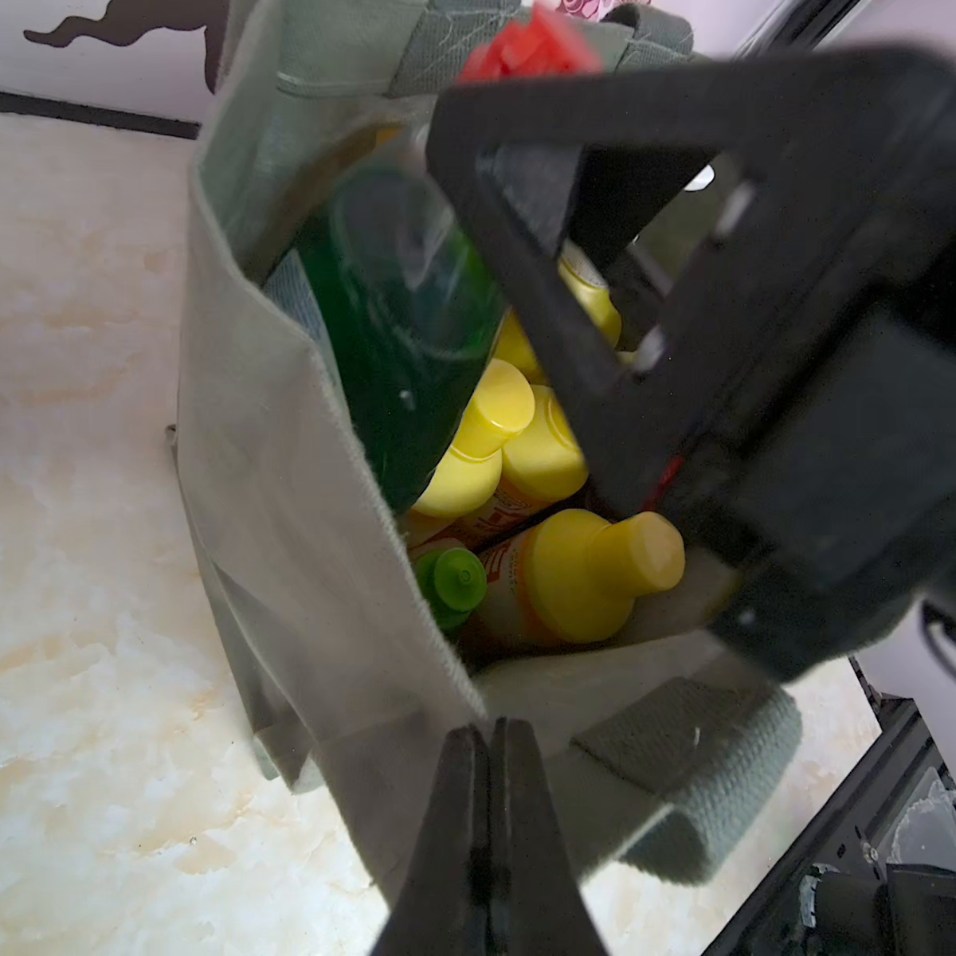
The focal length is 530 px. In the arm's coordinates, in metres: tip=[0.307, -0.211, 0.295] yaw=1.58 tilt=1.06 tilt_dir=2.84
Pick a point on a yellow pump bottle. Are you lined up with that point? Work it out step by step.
Yellow pump bottle: pixel (566, 575)
Going straight down, the gripper lands at: (250, 773)
Gap right in the image ≈ 0.085 m
Gap up in the image ≈ 0.066 m
Image right, in the arm's axes = (cos(yaw), sin(yaw)) = (cos(1.58), sin(1.58)) = (-0.009, 1.000)
Image up, in the arm's axes = (-sin(yaw), cos(yaw)) = (-1.000, -0.009)
Move = gap right × image right + gap up × image up = 0.085 × (-0.009, 1.000) + 0.066 × (-1.000, -0.009) = (-0.067, 0.084) m
Goal = tip + move = (0.307, -0.211) + (-0.067, 0.084) = (0.240, -0.127) m
Length of the move = √((-0.067)² + 0.084²) = 0.107 m
Lined up (within 0.02 m)? 0.107 ≥ 0.02, so no
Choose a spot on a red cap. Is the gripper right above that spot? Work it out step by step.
Red cap: pixel (540, 48)
Going straight down, the gripper lands at: (250, 773)
Gap right in the image ≈ -0.014 m, ignoring height (the point only appears right of the landing spot because of the viewpoint)
Gap up in the image ≈ 0.115 m
Image right, in the arm's axes = (cos(yaw), sin(yaw)) = (cos(1.58), sin(1.58)) = (-0.009, 1.000)
Image up, in the arm's axes = (-sin(yaw), cos(yaw)) = (-1.000, -0.009)
Move = gap right × image right + gap up × image up = -0.014 × (-0.009, 1.000) + 0.115 × (-1.000, -0.009) = (-0.115, -0.015) m
Goal = tip + move = (0.307, -0.211) + (-0.115, -0.015) = (0.192, -0.226) m
Length of the move = √((-0.115)² + (-0.015)²) = 0.116 m
Lined up (within 0.02 m)? 0.116 ≥ 0.02, so no
